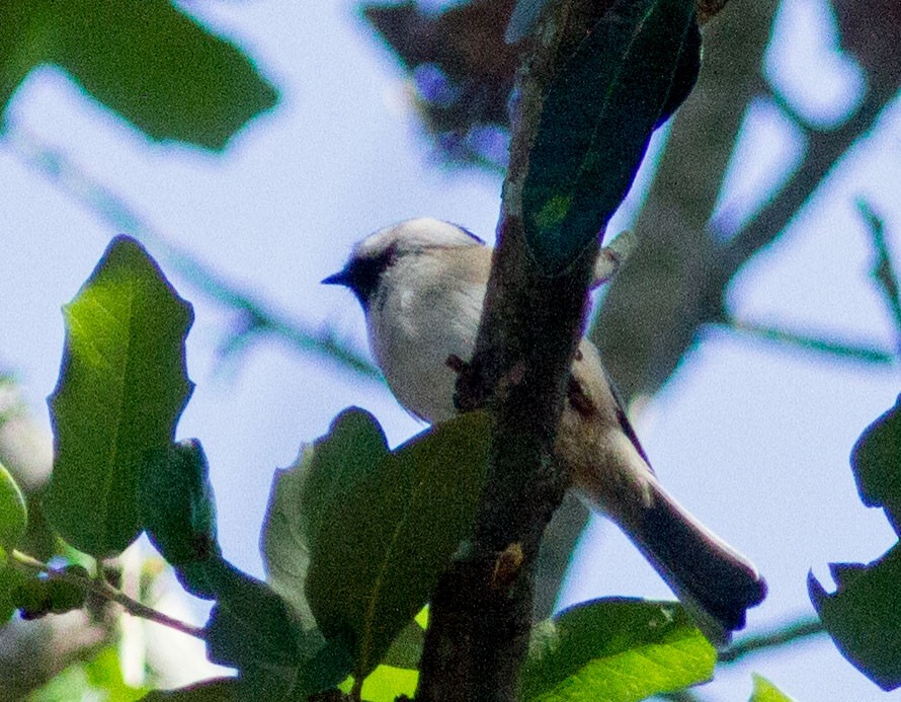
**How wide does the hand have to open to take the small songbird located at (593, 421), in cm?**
about 3.5 centimeters

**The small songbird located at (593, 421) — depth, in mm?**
about 400 millimeters

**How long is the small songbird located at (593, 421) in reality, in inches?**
about 4.2 inches

